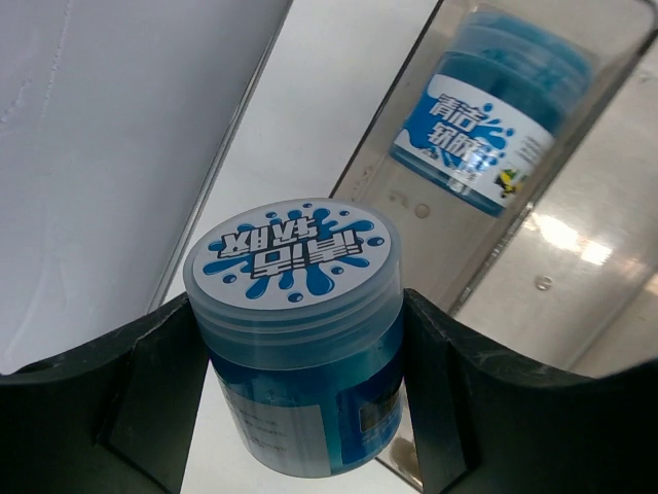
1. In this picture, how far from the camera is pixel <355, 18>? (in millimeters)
239
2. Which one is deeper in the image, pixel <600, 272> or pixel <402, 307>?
pixel <600, 272>
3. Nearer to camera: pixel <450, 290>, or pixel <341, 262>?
pixel <341, 262>
